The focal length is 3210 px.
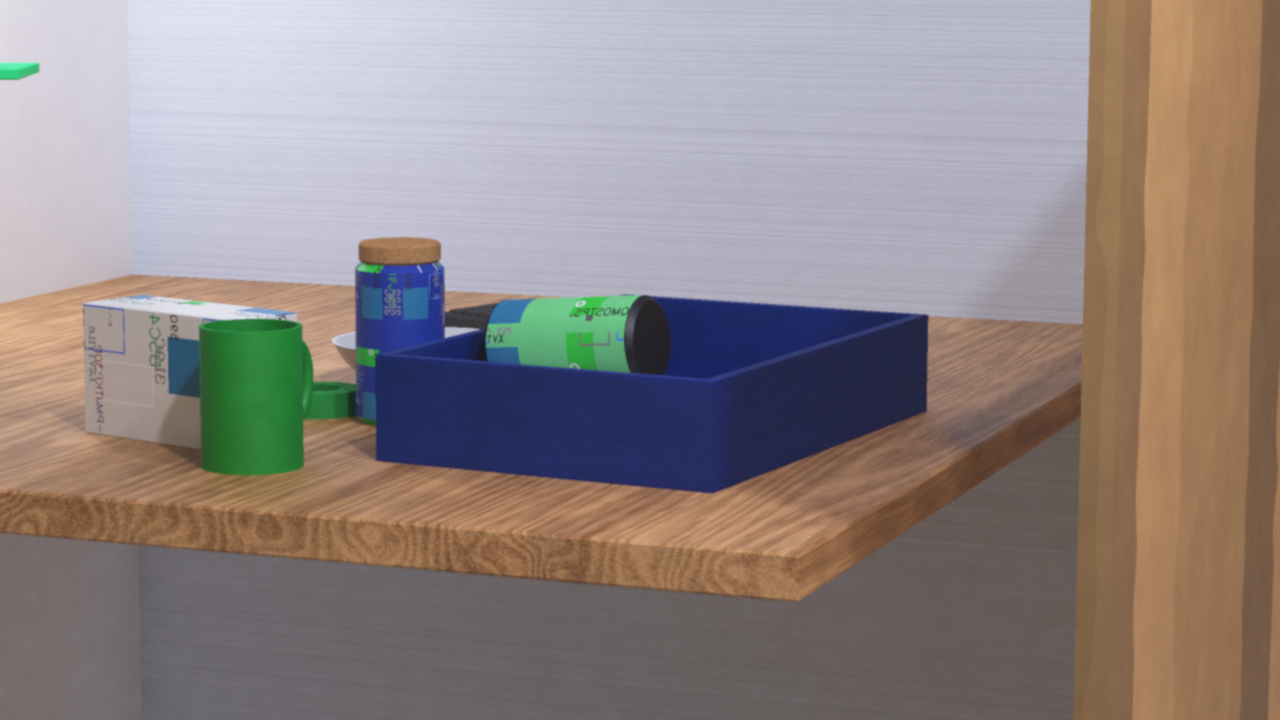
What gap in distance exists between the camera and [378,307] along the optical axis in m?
2.358

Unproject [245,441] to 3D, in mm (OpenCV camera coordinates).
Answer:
(-268, 55, 2176)

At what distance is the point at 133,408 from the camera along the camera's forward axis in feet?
7.590

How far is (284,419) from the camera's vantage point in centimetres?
218.5

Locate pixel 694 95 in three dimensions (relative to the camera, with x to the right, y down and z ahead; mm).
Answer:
(52, -252, 3056)

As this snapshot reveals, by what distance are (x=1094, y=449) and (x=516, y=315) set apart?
57.5 centimetres

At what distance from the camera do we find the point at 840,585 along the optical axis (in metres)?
3.070

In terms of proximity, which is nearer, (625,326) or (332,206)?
(625,326)

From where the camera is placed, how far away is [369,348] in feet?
7.766

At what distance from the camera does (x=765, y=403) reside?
2.185 meters

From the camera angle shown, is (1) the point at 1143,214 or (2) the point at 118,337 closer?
(1) the point at 1143,214

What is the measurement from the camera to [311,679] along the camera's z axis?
329.3 cm

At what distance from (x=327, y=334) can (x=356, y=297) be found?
0.494 m

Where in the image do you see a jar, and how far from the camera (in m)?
[394,305], 2.355 m

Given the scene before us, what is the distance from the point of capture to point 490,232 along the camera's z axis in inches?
124.09

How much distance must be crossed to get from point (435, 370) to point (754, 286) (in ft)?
2.937

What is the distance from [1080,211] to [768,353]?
547 mm

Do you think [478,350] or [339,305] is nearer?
[478,350]
